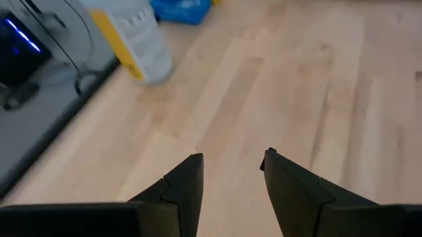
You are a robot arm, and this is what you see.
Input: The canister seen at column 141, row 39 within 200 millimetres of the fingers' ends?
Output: nope
